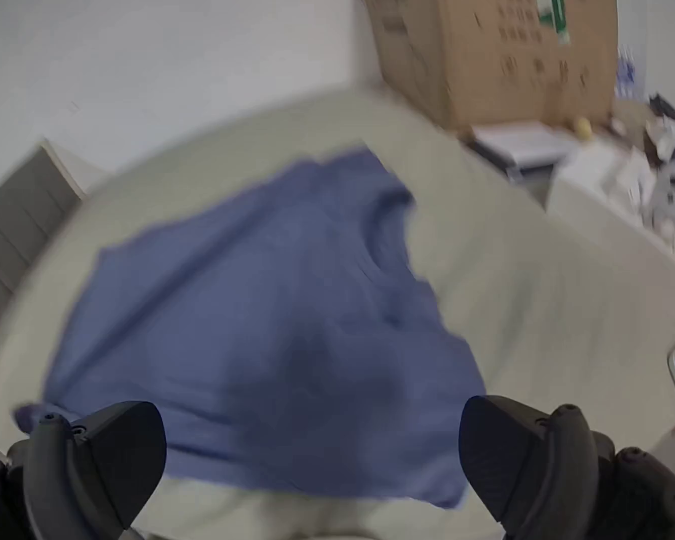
The z-distance from the camera to the spot at [340, 408] is 0.231 m.
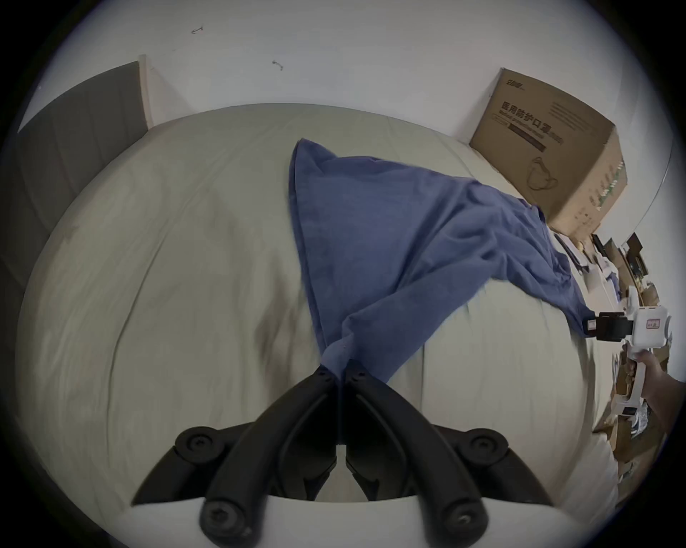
The z-distance from the camera to the spot at [267, 145] is 0.293 m.
